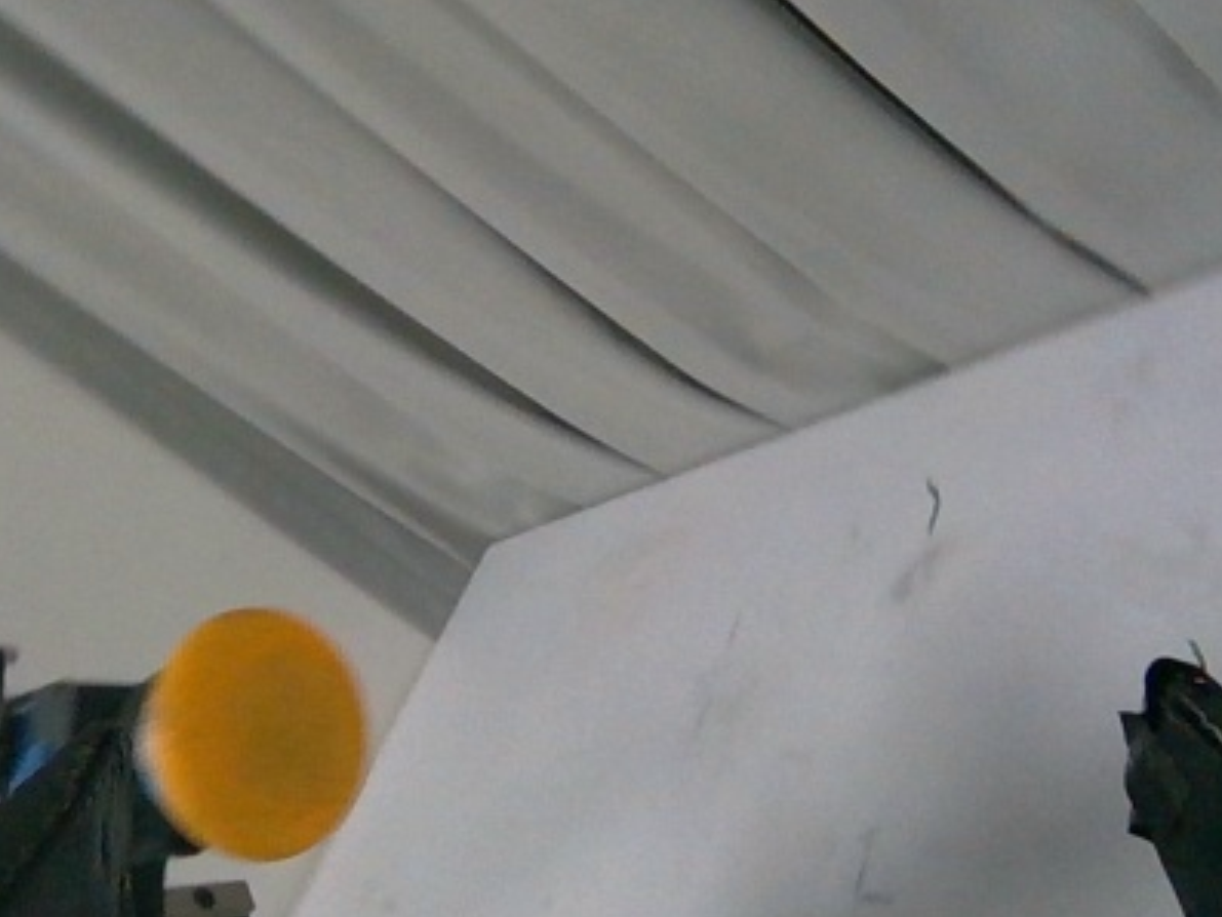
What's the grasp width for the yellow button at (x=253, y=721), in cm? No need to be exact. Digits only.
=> 3
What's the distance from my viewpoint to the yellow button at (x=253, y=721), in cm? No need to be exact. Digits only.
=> 18
